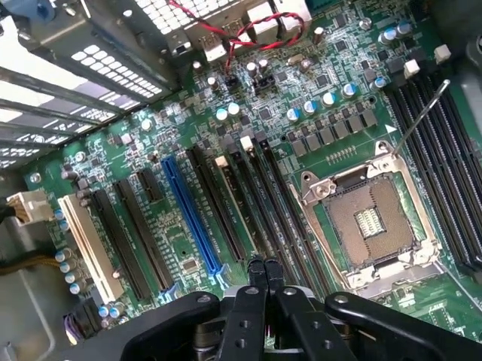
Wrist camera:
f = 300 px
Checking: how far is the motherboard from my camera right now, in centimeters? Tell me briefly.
It's about 21.0 cm away.
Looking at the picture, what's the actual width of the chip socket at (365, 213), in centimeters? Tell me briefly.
About 4.9 cm.
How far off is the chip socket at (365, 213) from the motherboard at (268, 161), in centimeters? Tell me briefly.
Around 7.9 cm.
